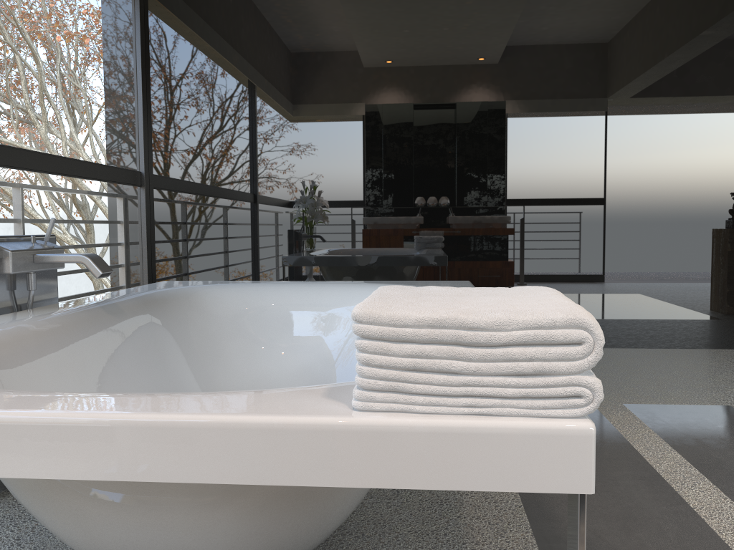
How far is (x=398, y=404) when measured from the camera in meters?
0.78

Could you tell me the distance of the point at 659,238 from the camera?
3.72m

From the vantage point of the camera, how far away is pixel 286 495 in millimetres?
1057

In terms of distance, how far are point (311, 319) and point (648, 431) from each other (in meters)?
1.30

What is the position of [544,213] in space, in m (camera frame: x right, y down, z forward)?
(1.05, -0.33, 3.77)

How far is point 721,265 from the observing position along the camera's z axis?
146 inches

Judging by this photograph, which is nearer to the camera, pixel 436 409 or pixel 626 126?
pixel 436 409

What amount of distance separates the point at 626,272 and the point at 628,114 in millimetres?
918

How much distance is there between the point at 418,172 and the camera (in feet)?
12.5

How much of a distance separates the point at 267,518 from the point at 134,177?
124 inches

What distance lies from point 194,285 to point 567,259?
7.38 feet

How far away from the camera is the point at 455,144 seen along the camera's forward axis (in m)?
3.79

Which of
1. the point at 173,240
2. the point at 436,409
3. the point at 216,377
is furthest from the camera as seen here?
the point at 173,240

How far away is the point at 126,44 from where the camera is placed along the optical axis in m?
7.44

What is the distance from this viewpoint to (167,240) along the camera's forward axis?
13.1 feet

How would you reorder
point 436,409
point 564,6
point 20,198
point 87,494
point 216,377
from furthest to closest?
point 20,198
point 564,6
point 216,377
point 87,494
point 436,409

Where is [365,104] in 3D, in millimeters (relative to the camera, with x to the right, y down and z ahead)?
(-11, -984, 3818)

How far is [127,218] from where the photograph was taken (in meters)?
7.23

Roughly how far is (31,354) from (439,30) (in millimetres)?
3019

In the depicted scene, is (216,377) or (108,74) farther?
(108,74)

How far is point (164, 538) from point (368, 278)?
287cm

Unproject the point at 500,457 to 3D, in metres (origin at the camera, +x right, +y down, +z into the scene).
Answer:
(0.16, 0.22, 0.74)

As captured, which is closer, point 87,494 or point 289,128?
point 87,494
